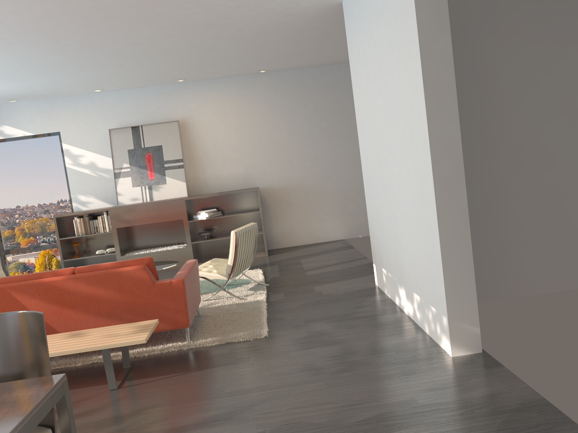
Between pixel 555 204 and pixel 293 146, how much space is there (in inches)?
203

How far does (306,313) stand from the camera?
494 centimetres

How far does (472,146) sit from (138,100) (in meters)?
6.23

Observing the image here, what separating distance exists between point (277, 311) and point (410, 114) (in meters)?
2.50

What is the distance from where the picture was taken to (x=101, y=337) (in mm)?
3814

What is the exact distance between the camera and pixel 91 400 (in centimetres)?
355

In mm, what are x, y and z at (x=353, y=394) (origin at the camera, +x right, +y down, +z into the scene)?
(400, 1140, 3127)

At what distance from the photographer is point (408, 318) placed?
4389 millimetres

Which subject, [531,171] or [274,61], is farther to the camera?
[274,61]

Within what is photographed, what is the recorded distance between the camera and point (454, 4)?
14.2 ft

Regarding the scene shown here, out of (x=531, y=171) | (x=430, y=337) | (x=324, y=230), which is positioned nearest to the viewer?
(x=430, y=337)

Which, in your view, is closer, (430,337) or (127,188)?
(430,337)

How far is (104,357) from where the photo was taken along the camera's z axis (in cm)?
363

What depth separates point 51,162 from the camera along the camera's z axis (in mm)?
8824

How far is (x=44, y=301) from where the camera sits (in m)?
4.16

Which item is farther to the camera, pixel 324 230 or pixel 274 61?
pixel 324 230

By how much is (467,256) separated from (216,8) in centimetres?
351

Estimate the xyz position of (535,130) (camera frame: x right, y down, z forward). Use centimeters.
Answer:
(219, -73, 445)

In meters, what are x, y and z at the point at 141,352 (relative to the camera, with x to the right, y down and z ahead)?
(-1.28, 1.22, 4.37)

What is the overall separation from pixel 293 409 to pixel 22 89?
22.6ft

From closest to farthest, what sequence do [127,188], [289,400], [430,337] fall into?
1. [289,400]
2. [430,337]
3. [127,188]

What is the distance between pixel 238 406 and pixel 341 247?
541 cm

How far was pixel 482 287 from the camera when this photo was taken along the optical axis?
179 inches
